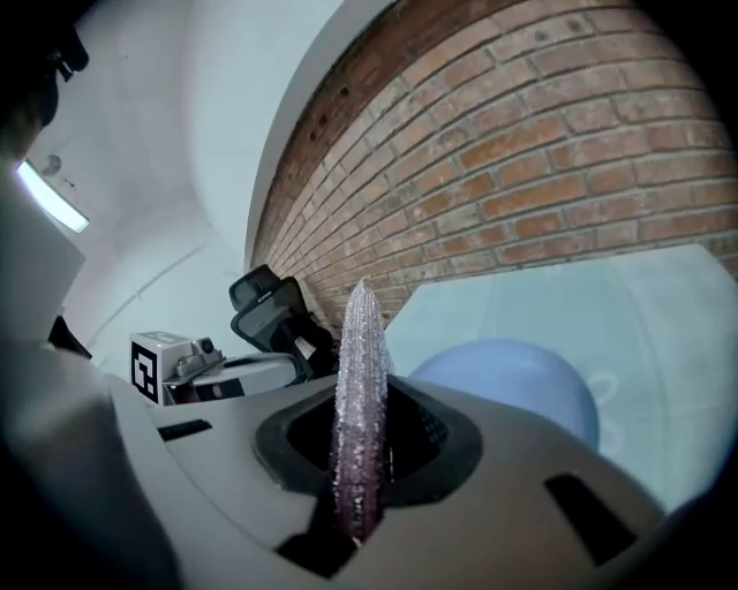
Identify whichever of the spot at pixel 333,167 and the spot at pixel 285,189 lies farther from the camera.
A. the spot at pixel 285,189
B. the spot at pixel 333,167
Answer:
A.
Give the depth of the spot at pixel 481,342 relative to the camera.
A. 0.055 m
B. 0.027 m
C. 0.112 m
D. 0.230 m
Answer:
D.
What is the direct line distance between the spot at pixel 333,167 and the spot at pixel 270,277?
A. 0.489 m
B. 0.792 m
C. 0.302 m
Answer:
B.
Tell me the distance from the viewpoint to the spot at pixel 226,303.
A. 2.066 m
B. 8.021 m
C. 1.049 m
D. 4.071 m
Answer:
A.
